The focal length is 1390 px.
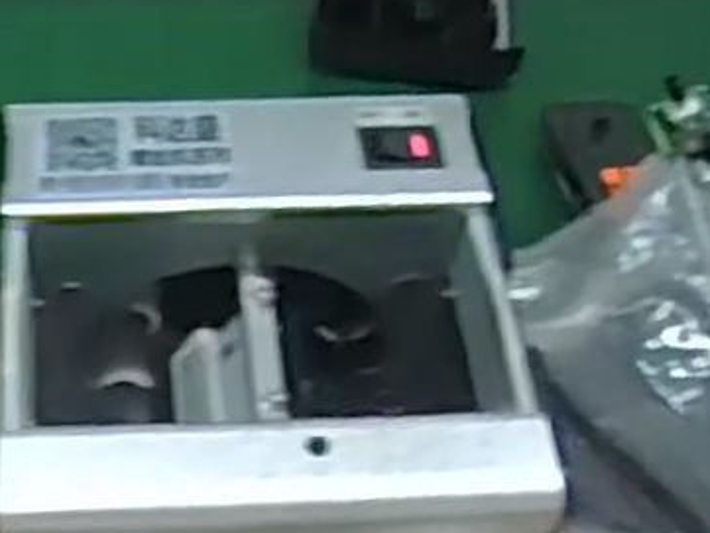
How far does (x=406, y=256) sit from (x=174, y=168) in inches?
2.62

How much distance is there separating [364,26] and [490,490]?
1.167 ft

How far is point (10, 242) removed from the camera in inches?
12.92

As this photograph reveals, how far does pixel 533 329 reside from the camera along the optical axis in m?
0.45

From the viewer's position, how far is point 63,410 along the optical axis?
1.277 feet

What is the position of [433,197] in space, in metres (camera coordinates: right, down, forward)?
(0.019, -0.017, 0.353)

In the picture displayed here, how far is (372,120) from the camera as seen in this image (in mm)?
363

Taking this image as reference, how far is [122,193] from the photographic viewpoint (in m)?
0.34

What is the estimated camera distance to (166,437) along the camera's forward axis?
29.7cm

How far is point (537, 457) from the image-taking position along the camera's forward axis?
304 millimetres

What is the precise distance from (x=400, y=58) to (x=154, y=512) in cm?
36.5

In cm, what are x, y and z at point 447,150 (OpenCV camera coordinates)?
(2.3, -2.9, 36.0)

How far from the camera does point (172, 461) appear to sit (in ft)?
0.96

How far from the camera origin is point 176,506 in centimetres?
28.8

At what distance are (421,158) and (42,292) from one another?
0.337ft

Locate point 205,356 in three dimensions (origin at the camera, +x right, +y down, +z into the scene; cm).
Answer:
(-3.8, 2.3, 35.3)
